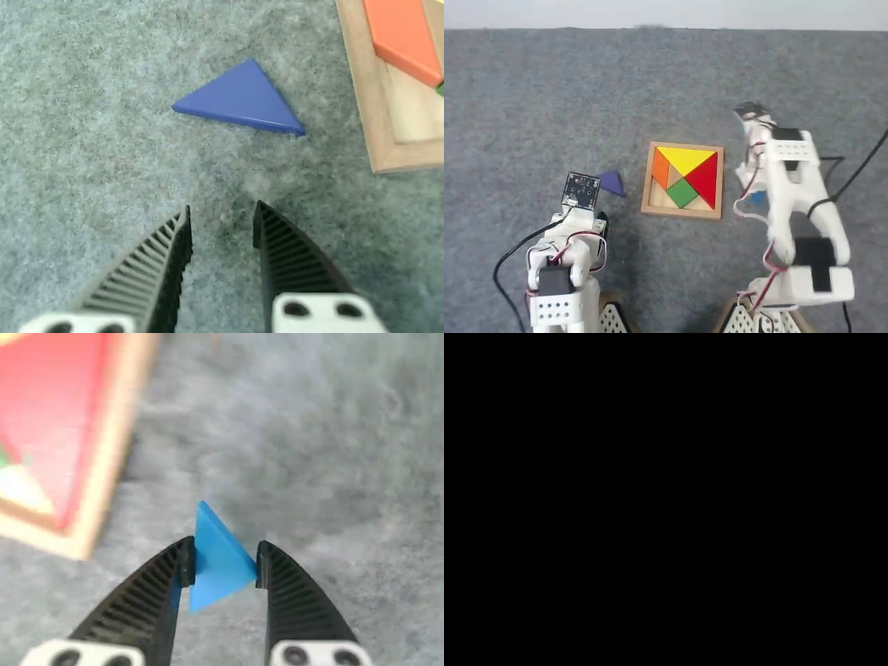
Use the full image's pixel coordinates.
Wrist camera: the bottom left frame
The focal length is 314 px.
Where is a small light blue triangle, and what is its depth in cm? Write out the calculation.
Pixel: (215, 565)
Endpoints: (196, 556), (253, 560)
Span in pixels = √((253 − 196)² + (560 − 556)²) = 57 px
Real span ≈ 2.2 cm
Distance = focal length × real span ÷ span in pixels = 314 × 2.2 ÷ 57 = 12.1 cm
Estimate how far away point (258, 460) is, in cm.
13.2
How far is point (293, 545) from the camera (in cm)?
14.9
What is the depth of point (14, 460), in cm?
12.7
